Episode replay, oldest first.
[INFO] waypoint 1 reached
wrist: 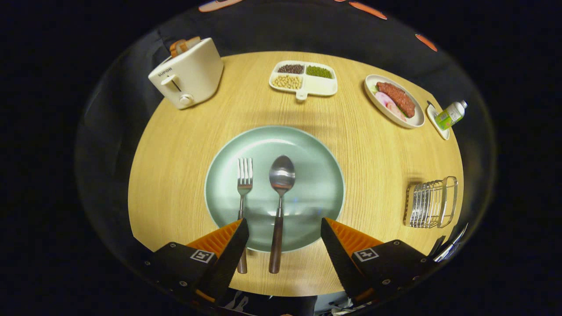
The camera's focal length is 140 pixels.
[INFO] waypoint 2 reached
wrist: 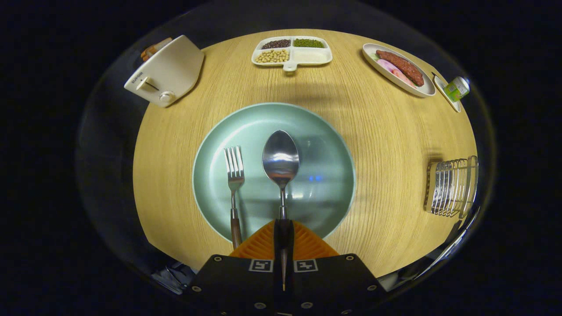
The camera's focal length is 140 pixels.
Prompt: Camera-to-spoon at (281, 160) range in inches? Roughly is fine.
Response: 6 in

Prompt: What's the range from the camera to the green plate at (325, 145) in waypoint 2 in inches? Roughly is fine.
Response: 7 in

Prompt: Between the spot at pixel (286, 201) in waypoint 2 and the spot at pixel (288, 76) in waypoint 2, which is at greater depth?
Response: the spot at pixel (288, 76) in waypoint 2

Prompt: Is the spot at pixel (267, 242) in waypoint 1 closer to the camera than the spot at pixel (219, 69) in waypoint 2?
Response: yes

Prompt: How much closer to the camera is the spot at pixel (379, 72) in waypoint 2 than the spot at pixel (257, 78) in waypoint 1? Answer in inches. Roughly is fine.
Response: 5 in

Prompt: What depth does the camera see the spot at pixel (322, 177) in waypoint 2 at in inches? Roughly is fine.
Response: 7 in

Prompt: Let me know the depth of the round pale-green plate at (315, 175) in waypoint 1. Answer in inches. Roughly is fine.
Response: 9 in

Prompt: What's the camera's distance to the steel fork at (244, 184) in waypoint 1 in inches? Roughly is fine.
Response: 9 in

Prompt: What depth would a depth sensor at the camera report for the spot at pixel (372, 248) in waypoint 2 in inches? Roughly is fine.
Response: 6 in

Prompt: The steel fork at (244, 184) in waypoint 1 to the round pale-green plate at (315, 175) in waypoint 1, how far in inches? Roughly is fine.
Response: 4 in

